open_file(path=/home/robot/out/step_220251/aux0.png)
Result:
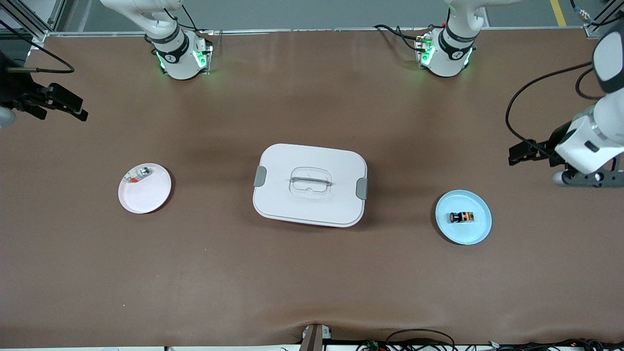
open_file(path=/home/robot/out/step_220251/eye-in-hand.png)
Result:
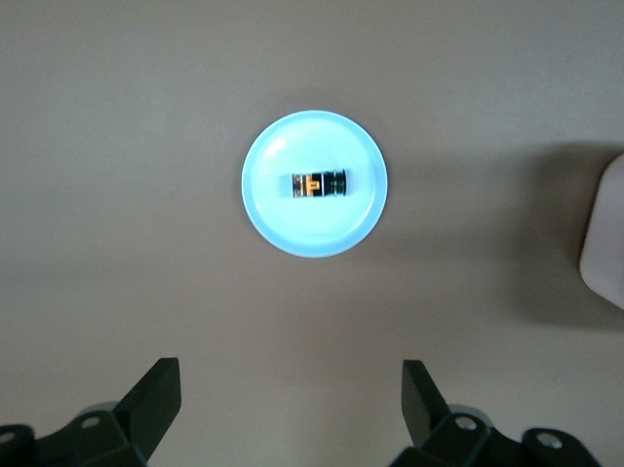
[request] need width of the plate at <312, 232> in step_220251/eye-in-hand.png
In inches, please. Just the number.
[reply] 7
